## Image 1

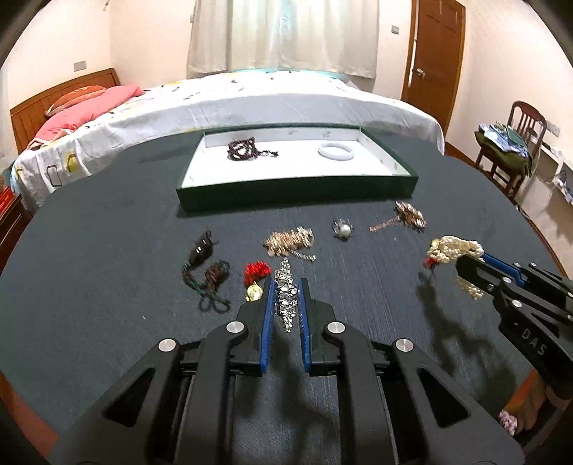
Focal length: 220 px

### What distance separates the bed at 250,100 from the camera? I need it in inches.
The depth is 20.7 inches.

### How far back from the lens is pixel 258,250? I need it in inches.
Looks like 8.4 inches.

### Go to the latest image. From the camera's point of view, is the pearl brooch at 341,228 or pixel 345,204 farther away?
Pixel 345,204 is the farther one.

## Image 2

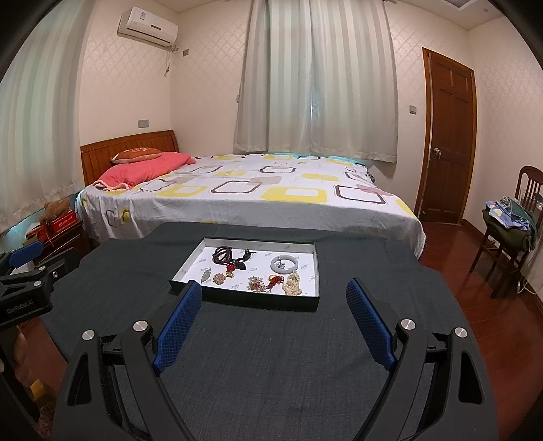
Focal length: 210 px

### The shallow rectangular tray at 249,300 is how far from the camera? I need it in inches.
Close to 15.6 inches.

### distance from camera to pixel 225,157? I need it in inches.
About 80.0 inches from the camera.

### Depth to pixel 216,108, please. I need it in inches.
Close to 77.1 inches.

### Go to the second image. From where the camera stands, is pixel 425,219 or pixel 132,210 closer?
The closer one is pixel 132,210.

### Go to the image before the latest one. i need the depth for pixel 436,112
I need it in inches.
Its depth is about 71.2 inches.

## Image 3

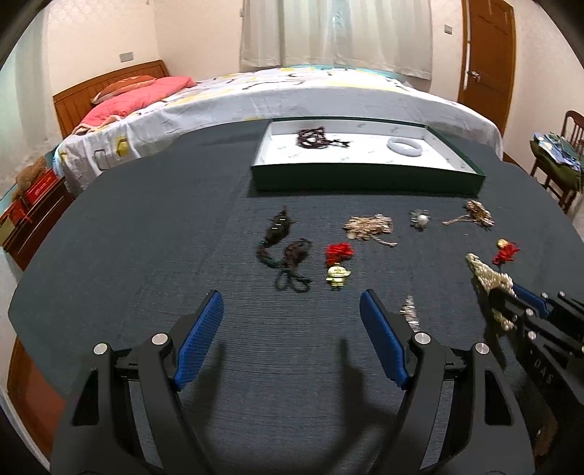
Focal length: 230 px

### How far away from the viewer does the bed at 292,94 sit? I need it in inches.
Looks like 20.9 inches.

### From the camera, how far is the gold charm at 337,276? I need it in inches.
Somewhere near 6.6 inches.

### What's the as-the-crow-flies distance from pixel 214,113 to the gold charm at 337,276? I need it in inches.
About 24.7 inches apart.

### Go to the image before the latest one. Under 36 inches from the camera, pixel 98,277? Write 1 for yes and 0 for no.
1

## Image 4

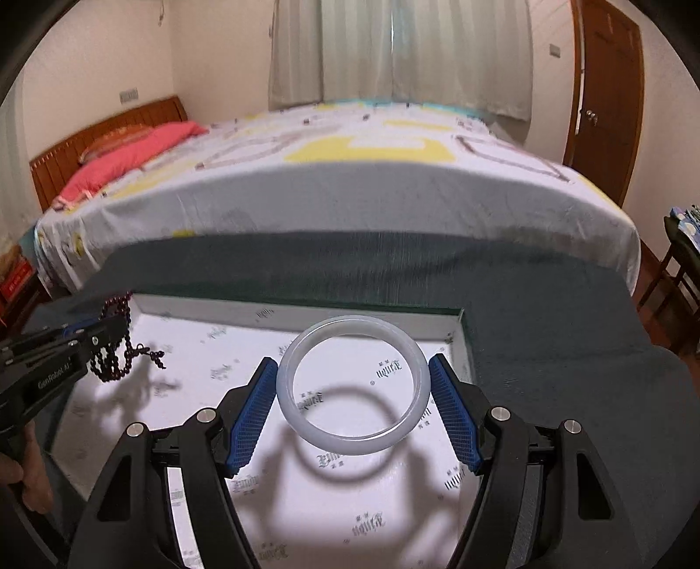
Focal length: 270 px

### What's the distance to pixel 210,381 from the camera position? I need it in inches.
Depth: 7.0 inches.

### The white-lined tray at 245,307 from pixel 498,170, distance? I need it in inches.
I get 13.8 inches.

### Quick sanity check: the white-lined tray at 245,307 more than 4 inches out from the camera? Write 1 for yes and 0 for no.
1

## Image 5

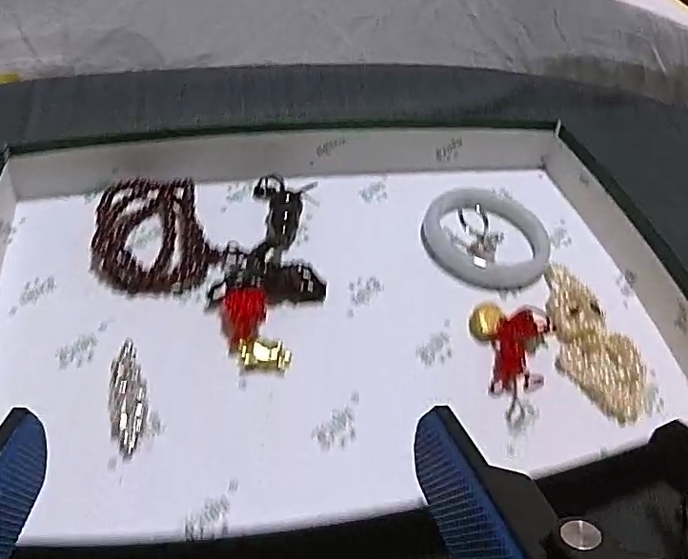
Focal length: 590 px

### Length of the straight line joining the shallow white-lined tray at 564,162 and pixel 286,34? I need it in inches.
Somewhere around 9.8 inches.

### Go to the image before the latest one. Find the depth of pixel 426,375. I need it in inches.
It's roughly 4.3 inches from the lens.

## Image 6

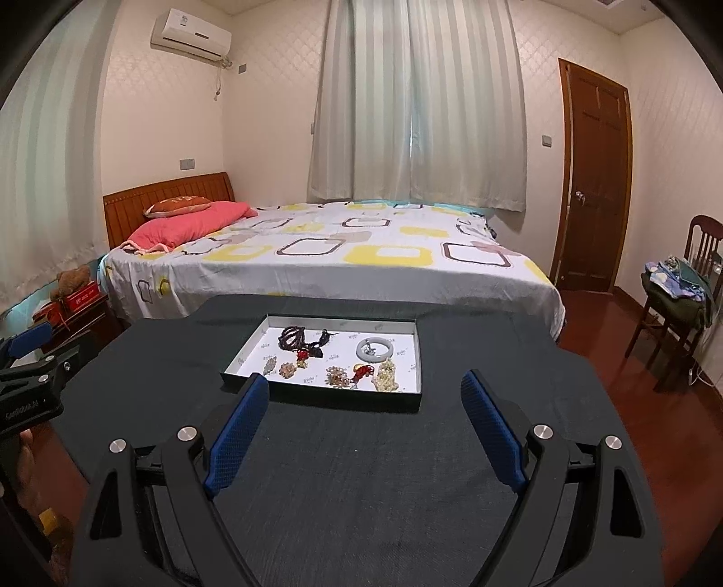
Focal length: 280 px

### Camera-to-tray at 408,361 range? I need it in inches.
I'd estimate 19.1 inches.

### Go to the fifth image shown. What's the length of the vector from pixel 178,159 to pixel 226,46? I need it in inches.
It comes to 8.0 inches.

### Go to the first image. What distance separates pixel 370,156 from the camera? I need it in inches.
Its depth is about 15.1 inches.

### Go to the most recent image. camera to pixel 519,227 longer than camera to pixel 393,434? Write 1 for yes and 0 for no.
1

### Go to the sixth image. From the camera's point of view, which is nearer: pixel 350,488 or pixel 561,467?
That's pixel 561,467.

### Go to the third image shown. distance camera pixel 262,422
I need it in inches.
About 3.9 inches from the camera.

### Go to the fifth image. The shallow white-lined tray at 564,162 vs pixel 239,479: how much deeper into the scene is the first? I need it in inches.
Estimated 5.8 inches.

